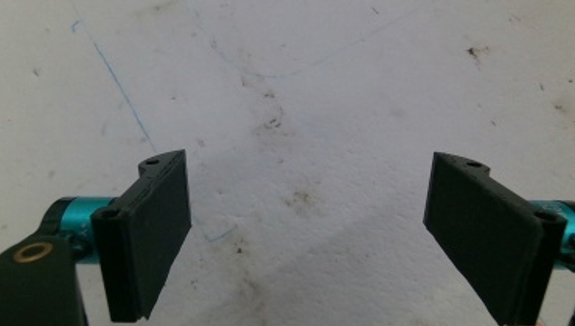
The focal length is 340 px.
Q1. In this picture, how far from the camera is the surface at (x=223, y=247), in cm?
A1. 14.0 cm.

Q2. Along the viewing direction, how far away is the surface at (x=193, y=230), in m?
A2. 0.142 m.

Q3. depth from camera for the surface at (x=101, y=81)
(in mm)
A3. 169 mm.

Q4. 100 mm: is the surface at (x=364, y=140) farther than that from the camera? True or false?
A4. True.

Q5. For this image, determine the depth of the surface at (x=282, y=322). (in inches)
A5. 5.2 in.

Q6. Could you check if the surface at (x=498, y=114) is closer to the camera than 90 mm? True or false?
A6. False.

